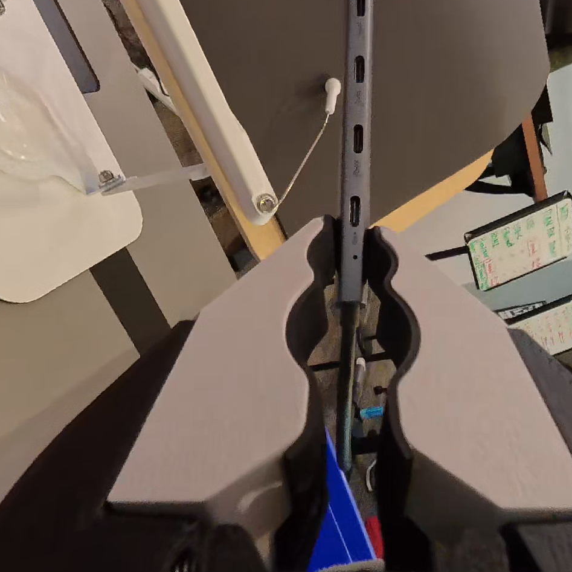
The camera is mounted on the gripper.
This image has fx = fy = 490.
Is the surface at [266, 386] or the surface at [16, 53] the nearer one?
The surface at [266, 386] is nearer the lens.
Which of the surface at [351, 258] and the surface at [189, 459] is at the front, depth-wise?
The surface at [189, 459] is nearer.
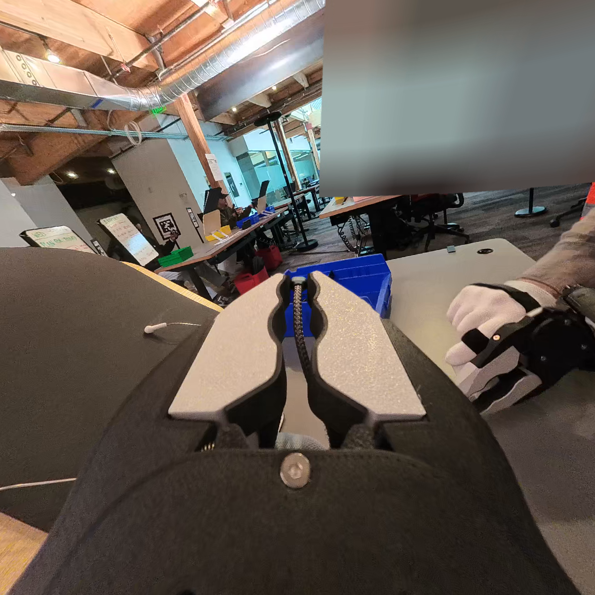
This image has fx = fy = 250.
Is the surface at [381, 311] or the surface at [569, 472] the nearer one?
The surface at [569, 472] is nearer the lens.
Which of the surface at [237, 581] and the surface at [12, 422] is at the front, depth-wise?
The surface at [237, 581] is nearer.
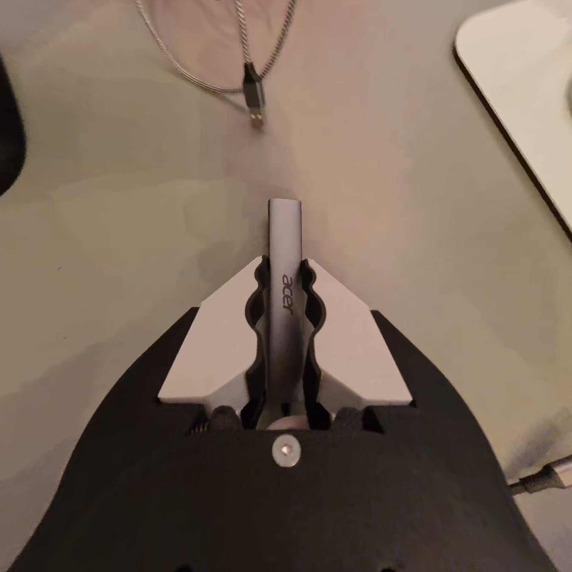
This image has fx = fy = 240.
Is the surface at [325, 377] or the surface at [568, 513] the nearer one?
The surface at [325, 377] is nearer the lens.
